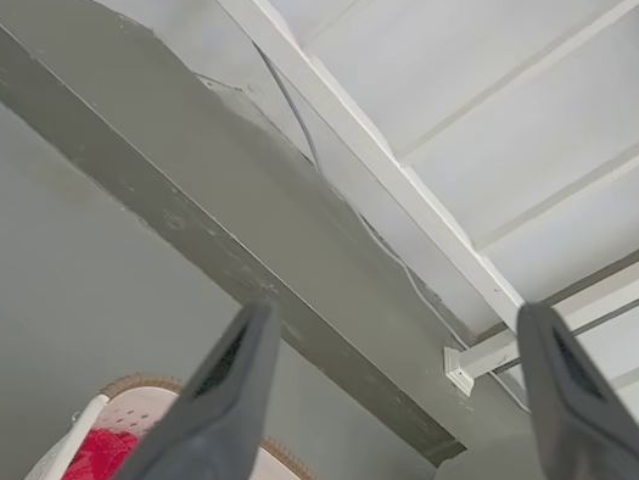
Compare the depth of the spot at pixel (x=60, y=152) and the spot at pixel (x=369, y=205); which is closer to the camera?
spot at pixel (x=60, y=152)

Estimate how far from the lens the spot at pixel (x=195, y=338) is. Give it in cm.
74.1

how much deeper in the frame is the spot at pixel (x=430, y=162) than the spot at pixel (x=130, y=46)
Give it in cm.
25.4

In this picture, how far from the camera is the spot at pixel (x=160, y=208)? Give it in cm.
77.4

Tell me how far into the scene the spot at pixel (x=102, y=22) sits, measured from the camera. Give it in cm.
83.2

The spot at pixel (x=430, y=162) to the spot at pixel (x=60, y=152), how far? Give it in cm.
63.4

